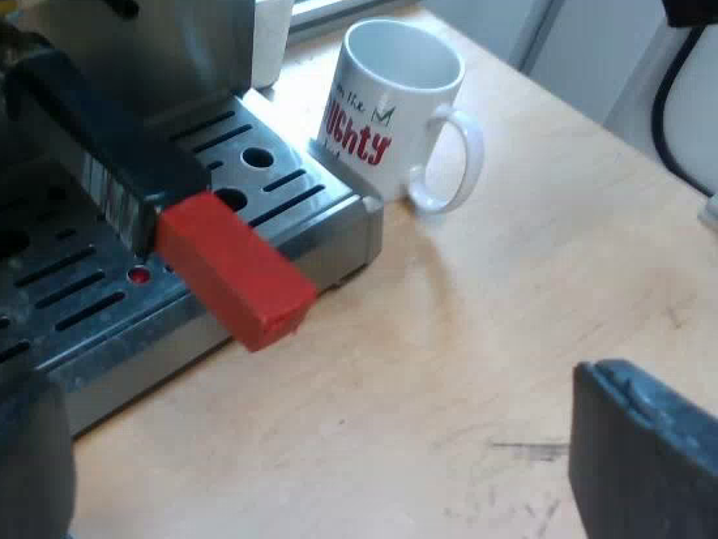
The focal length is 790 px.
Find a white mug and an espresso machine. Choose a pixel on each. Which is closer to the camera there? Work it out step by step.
White mug: at (402, 65), depth ≈ 55.2 cm
Espresso machine: at (22, 264), depth ≈ 37.2 cm
Comparison: 37.2 < 55.2
Closer: espresso machine
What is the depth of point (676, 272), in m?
0.563
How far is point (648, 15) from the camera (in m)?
1.335
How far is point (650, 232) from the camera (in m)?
0.589
